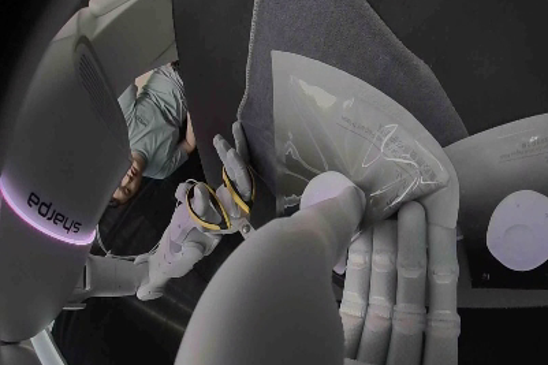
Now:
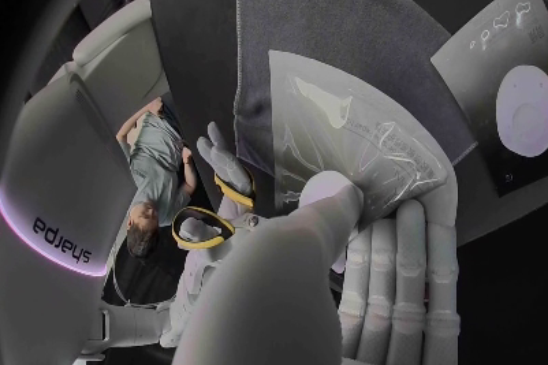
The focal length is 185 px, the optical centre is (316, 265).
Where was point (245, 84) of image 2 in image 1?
[251, 92]
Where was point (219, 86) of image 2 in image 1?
[226, 83]
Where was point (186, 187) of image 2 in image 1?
[185, 146]
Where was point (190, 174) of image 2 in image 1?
[191, 134]
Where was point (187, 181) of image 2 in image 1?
[188, 139]
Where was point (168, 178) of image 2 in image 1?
[169, 132]
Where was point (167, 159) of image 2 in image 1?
[172, 112]
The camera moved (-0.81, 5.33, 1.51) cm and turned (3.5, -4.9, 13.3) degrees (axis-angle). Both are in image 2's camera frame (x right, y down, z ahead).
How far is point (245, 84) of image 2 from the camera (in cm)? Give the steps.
Match in image 1: (251, 92)
Lens distortion: too large to triangulate
Depth by eye: about 19.9 cm
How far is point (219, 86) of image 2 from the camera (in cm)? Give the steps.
Match in image 1: (226, 83)
Lens distortion: too large to triangulate
Depth by eye: about 21.1 cm
